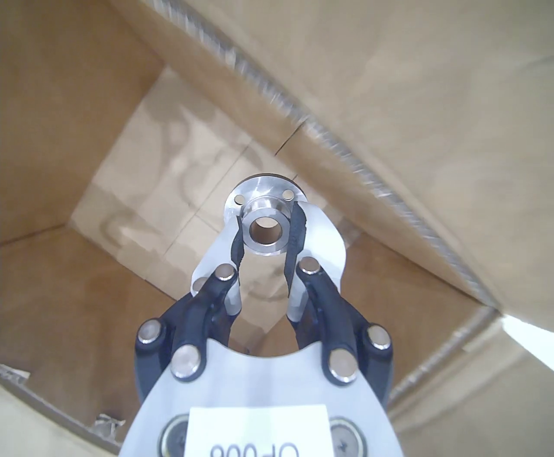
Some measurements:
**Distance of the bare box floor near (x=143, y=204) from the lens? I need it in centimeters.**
24.1 cm

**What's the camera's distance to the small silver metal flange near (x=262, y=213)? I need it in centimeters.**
12.4 cm

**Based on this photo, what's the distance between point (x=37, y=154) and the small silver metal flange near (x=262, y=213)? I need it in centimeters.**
18.1 cm

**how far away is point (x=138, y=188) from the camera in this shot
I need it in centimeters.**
23.6 cm

